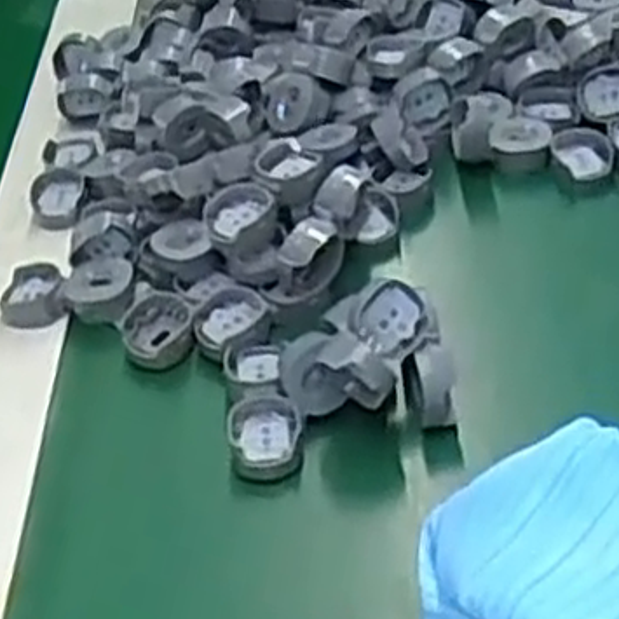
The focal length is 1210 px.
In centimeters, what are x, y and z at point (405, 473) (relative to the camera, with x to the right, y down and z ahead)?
(3.4, 5.7, 44.5)

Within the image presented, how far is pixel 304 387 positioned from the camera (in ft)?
1.429

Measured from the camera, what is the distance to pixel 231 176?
0.512 metres

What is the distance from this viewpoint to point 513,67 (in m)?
0.562

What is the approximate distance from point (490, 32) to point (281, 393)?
0.215 metres

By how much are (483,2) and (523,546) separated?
1.157 ft

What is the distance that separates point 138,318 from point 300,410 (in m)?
0.083

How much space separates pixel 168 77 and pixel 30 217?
10.1 centimetres

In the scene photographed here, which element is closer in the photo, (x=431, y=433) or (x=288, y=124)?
(x=431, y=433)

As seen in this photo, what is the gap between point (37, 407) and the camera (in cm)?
46.8

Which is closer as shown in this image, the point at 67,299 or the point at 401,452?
the point at 401,452

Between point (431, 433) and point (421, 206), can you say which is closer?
point (431, 433)

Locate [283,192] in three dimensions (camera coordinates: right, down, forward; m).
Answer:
(-0.010, -0.046, 0.479)

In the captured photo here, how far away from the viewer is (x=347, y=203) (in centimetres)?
48.8

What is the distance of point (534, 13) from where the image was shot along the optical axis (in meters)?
0.566

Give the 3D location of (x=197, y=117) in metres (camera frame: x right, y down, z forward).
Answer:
(-0.049, -0.085, 0.530)

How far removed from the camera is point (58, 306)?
0.489 m

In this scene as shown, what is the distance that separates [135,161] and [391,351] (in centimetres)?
16.7

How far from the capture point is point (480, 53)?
54.9 cm

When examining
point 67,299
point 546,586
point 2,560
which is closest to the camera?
point 546,586

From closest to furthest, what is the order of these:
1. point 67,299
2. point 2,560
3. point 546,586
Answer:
point 546,586, point 2,560, point 67,299

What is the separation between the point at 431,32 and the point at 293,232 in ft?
0.534

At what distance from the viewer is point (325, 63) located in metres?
0.537
